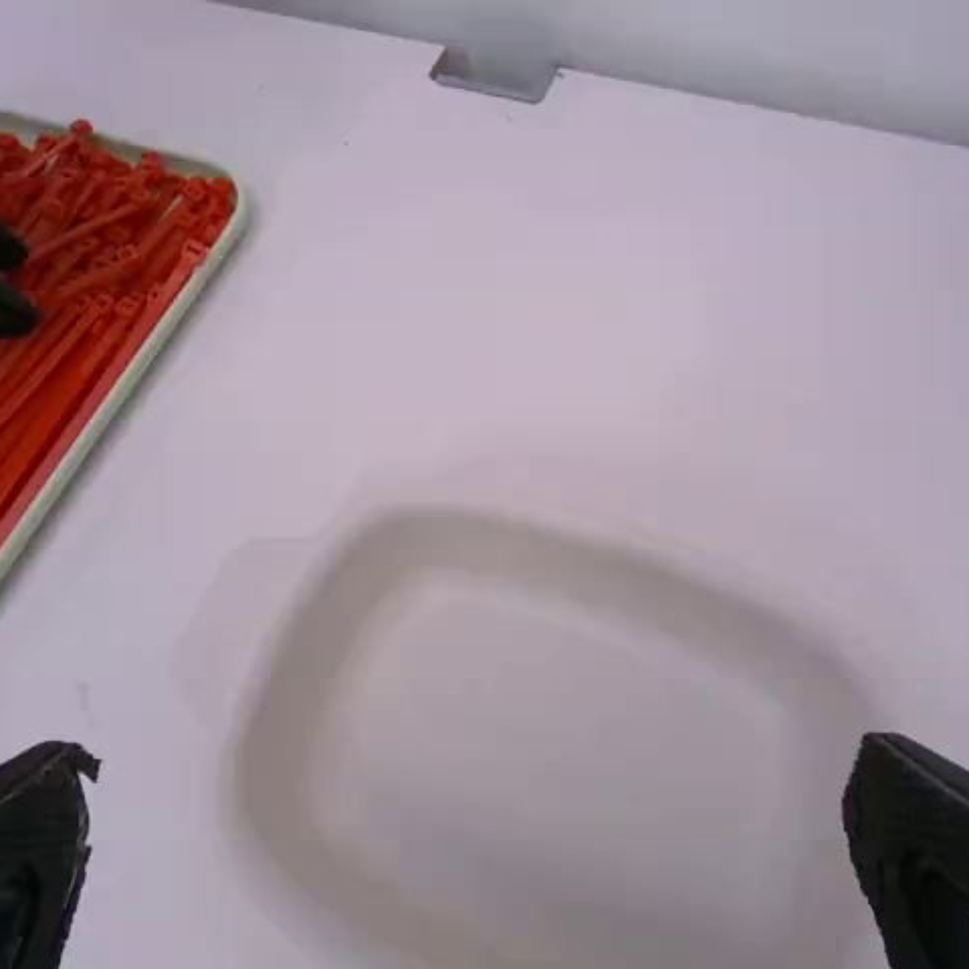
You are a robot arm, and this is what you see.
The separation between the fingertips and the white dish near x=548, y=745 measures 180 millimetres.
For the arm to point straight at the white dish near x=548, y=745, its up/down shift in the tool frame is 120 millimetres down.
